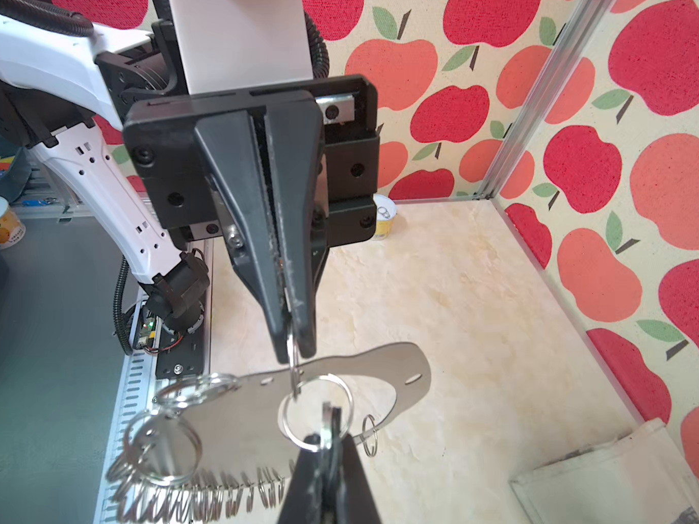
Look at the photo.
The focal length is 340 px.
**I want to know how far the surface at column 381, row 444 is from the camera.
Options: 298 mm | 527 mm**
527 mm

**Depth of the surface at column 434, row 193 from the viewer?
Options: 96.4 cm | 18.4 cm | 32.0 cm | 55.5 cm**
96.4 cm

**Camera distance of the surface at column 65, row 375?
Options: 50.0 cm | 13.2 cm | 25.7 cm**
50.0 cm

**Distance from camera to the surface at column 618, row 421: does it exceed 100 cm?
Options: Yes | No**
No

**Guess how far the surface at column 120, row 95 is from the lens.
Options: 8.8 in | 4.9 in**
8.8 in

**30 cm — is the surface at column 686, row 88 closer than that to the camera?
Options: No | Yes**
No

